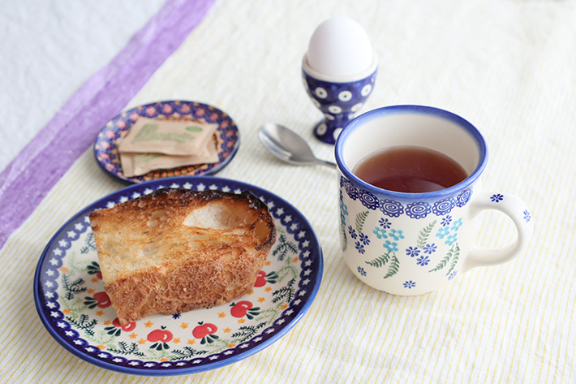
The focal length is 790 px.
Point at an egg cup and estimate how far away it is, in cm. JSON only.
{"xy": [337, 98], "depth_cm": 54.8}
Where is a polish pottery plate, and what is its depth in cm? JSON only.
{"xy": [177, 332], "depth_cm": 43.9}
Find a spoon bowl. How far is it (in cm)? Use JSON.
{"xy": [288, 145], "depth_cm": 57.0}
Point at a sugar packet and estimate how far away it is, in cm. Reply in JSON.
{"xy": [167, 136], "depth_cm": 56.5}
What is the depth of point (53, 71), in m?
0.666
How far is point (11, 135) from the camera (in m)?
0.615
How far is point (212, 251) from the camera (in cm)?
44.3
